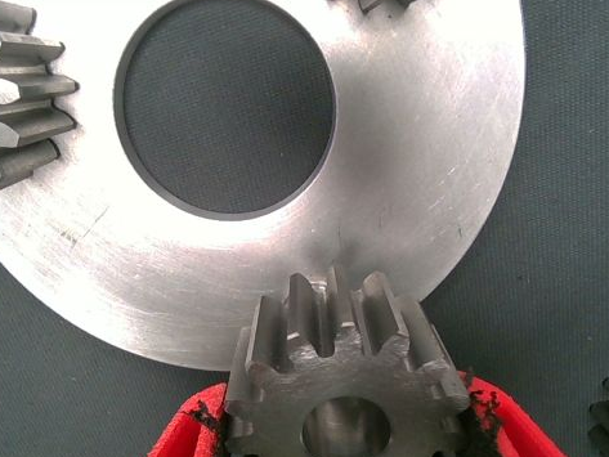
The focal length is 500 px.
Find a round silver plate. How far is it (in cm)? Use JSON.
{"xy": [164, 279], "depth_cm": 12.7}
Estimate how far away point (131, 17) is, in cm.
10.5
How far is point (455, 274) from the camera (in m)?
0.14
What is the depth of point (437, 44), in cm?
10.8
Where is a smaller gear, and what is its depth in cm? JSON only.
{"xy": [337, 357], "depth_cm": 7.6}
